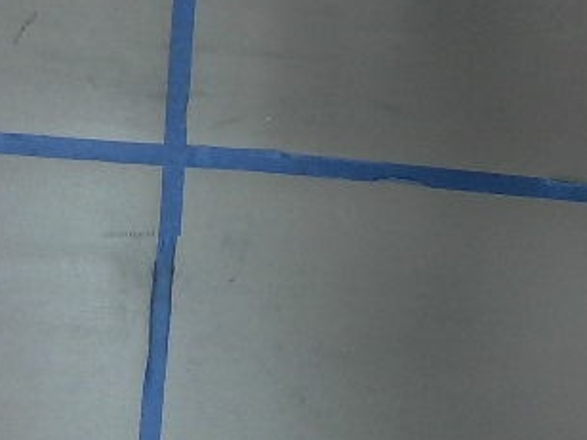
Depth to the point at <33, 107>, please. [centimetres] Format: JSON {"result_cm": 40}
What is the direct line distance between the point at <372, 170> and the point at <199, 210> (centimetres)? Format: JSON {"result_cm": 8}
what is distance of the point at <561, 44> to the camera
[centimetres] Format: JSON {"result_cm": 41}
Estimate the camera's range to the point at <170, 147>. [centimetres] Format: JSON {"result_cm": 41}
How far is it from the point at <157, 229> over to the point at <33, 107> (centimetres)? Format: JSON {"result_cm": 8}
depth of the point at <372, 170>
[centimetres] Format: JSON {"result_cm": 41}
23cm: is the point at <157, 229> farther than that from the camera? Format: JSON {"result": true}
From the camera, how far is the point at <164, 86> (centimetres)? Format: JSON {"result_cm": 40}
